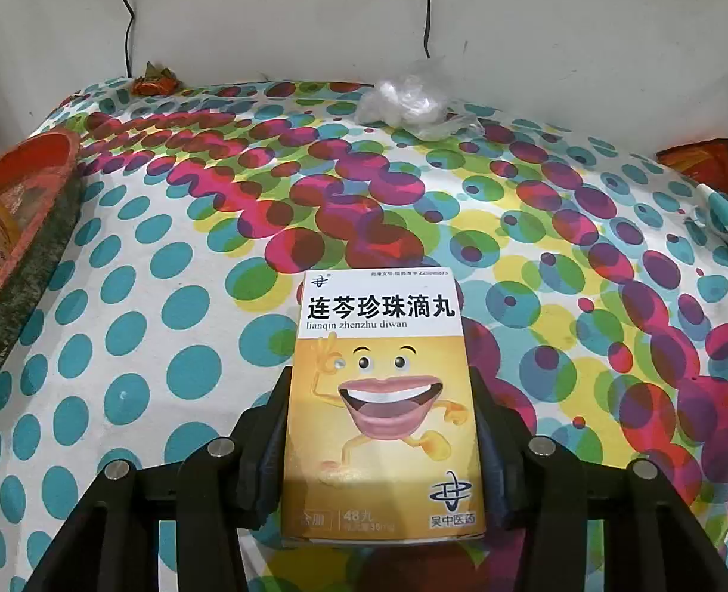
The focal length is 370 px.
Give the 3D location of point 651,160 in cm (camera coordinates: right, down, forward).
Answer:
(24.2, -11.3, 22.3)

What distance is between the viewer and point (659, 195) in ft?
0.639

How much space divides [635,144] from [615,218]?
12.0 centimetres

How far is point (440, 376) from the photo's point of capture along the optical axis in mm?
99

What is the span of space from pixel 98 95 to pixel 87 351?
0.370 m

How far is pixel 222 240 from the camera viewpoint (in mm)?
178

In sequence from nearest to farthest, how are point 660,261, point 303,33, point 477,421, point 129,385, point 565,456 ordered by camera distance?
point 565,456
point 477,421
point 129,385
point 660,261
point 303,33

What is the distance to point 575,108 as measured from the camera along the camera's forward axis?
0.756 ft

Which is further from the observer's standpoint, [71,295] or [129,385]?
[71,295]

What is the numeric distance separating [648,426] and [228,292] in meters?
0.190

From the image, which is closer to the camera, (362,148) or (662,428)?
(662,428)

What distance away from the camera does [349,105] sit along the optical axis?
0.857 feet

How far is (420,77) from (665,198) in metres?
0.198

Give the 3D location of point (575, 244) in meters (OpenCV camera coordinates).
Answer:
(0.110, -0.026, 0.168)

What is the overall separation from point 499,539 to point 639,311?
0.405 feet

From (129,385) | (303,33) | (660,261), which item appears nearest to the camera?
(129,385)

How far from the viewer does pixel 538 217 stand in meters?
0.180

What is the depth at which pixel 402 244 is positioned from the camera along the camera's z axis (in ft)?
0.560

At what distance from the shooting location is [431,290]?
116 mm

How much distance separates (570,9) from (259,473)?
1.029 feet

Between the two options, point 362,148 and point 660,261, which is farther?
point 362,148

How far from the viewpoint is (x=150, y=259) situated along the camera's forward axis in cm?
17.2

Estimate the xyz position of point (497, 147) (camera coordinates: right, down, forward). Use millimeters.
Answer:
(90, -101, 223)
